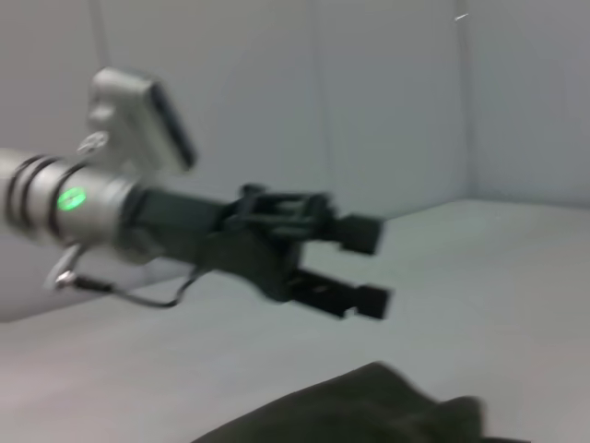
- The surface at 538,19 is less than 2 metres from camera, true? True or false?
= True
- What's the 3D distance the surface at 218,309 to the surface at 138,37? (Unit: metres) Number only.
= 0.432
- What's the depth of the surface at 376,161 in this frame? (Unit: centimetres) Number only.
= 113.8
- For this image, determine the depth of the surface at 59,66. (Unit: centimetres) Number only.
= 78.6
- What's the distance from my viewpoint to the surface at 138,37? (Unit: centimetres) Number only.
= 84.7
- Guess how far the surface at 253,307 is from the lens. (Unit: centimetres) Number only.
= 72.6
